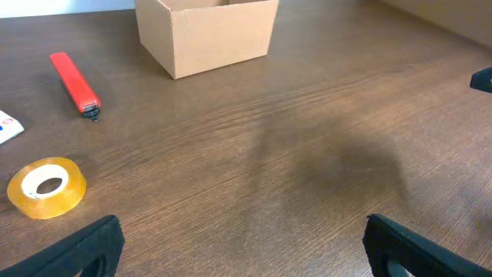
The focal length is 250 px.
### If a left-to-right scan line sweeps across the photo, does it pass the gripper before or after the tape roll?
after

### Ignoring the half of the frame that the tape roll is missing from, which half remains to look at, right or left?
left

